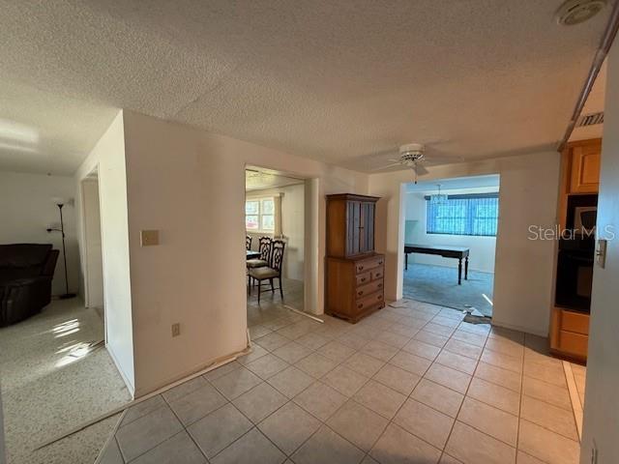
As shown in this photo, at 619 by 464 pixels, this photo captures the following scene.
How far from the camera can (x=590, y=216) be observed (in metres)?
2.41

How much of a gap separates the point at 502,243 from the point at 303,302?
2973mm

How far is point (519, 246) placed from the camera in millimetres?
3146

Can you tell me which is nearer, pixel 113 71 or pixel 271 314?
pixel 113 71

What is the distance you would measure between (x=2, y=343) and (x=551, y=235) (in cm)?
641

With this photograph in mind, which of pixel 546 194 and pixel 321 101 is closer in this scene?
pixel 321 101

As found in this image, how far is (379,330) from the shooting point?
317 cm

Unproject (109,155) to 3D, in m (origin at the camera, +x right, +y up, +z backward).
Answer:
(-1.76, 0.68, -2.18)

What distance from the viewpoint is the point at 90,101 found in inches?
67.6

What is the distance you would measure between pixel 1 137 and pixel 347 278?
4037 mm

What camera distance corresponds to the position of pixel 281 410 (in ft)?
6.02

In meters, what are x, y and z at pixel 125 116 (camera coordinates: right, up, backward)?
(-1.37, 0.86, -1.84)

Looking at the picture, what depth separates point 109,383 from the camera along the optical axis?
2.12m

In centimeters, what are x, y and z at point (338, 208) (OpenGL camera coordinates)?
(42, 33, -350)

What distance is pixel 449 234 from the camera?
23.8ft

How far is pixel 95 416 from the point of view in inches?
69.6

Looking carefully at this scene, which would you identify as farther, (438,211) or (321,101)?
(438,211)

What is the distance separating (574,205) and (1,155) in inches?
257

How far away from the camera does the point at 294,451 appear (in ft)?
4.95

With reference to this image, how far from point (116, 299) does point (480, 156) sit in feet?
14.1

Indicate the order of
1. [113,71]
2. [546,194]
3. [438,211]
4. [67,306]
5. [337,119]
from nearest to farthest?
1. [113,71]
2. [337,119]
3. [546,194]
4. [67,306]
5. [438,211]

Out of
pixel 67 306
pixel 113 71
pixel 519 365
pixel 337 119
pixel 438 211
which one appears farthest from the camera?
pixel 438 211

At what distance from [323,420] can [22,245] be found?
5.11 m
